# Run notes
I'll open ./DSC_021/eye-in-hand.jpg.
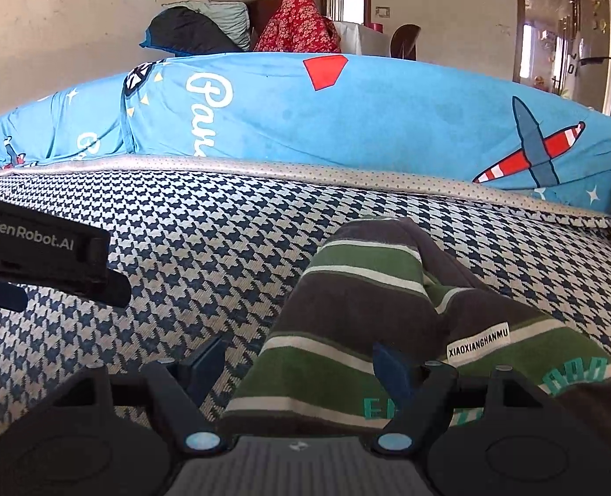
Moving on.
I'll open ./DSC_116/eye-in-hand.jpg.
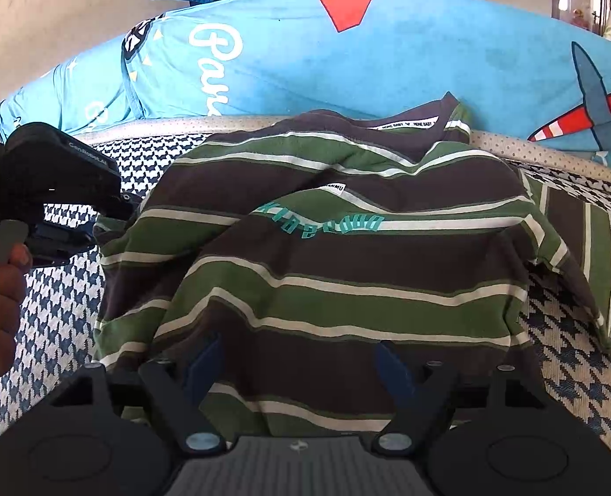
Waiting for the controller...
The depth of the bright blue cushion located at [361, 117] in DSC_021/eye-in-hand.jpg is 15.8 inches.
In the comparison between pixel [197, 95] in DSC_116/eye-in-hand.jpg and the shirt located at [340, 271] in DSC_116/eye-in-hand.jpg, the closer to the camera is the shirt located at [340, 271] in DSC_116/eye-in-hand.jpg.
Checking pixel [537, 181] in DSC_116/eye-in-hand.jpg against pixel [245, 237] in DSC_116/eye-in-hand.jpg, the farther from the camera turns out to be pixel [537, 181] in DSC_116/eye-in-hand.jpg.
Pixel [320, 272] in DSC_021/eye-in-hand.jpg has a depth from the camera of 7.3 inches.
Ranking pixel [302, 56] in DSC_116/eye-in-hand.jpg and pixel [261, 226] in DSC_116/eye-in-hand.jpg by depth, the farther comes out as pixel [302, 56] in DSC_116/eye-in-hand.jpg.
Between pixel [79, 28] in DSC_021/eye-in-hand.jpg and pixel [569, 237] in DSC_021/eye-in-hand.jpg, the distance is 74.3 inches.
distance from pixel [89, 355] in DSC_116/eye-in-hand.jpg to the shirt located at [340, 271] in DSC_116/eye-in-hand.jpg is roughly 7.6 inches
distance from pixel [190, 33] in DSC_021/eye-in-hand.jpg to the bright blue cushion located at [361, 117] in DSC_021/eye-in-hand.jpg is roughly 51.6 inches
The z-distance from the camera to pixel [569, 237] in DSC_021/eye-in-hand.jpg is 12.1 inches.
